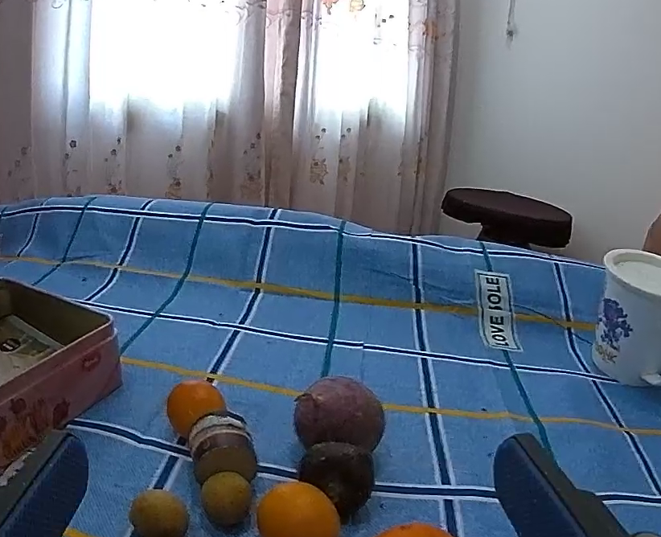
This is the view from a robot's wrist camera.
**Question:** What's the camera-distance offset of the spot at pixel (x=601, y=190) beyond the spot at pixel (x=242, y=271)? Answer in cm. A rough figure will do. Spell it out.
**Answer:** One hundred sixty-nine centimetres

**Question:** For this image, determine the depth of the spot at pixel (x=33, y=339). Answer in cm. A rough figure will do. Spell it out.
**Answer:** Thirty-four centimetres

**Question:** Tell me how far into the scene the spot at pixel (x=597, y=132) sits, measured from the camera. Answer in cm. A rough figure will do. Spell it out.
**Answer:** Two hundred thirteen centimetres

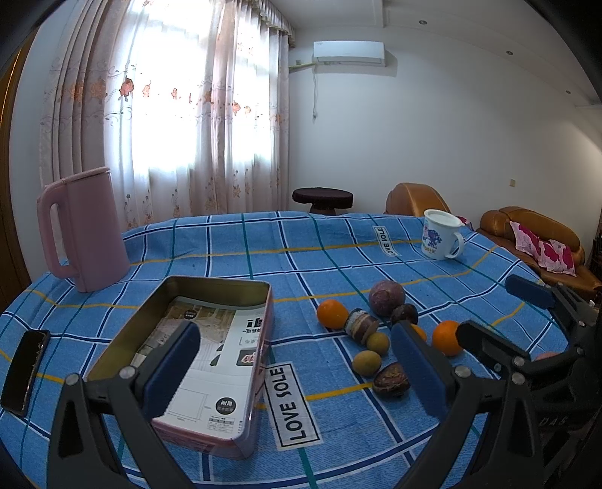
**Question:** What's the camera-distance offset of the spot at pixel (x=408, y=151) beyond the spot at pixel (x=235, y=440)? Answer in cm. A rough figure will do. Spell it out.
**Answer:** Two hundred centimetres

**Question:** For this image, determine the depth of the spot at pixel (x=219, y=321). Answer in cm. A rough figure will do. Spell it out.
**Answer:** Twenty-seven centimetres

**Question:** Tell me how far into the scene the spot at pixel (x=148, y=104) sits, measured from the camera. Answer in cm. A rough figure will do. Spell it out.
**Answer:** Seventy-nine centimetres

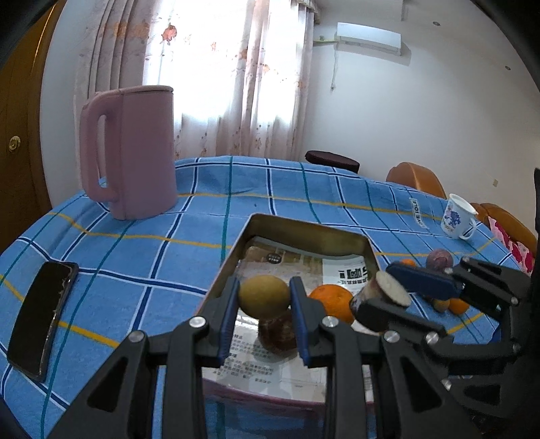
**Question:** What's the camera-distance offset of the spot at pixel (x=321, y=133) beyond the spot at pixel (x=314, y=395)? Answer in cm. A rough figure will do. Spell it out.
**Answer:** Two hundred twenty-one centimetres

**Question:** For this image, determine the depth of the spot at pixel (x=168, y=241). Answer in cm. A rough figure will do. Spell it out.
**Answer:** Twenty-five centimetres

**Question:** Tell me how far into the scene the spot at pixel (x=234, y=238) sits, measured from the camera. Answer in cm. A rough figure will do. Spell it out.
**Answer:** Twenty-seven centimetres

